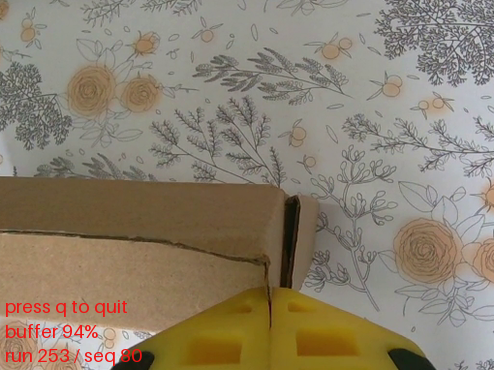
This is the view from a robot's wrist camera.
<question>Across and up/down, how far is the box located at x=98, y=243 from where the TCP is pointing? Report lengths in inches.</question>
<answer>left by 1.9 inches, up by 0.3 inches</answer>
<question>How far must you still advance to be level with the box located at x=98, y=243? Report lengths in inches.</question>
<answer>approx. 0.7 inches</answer>
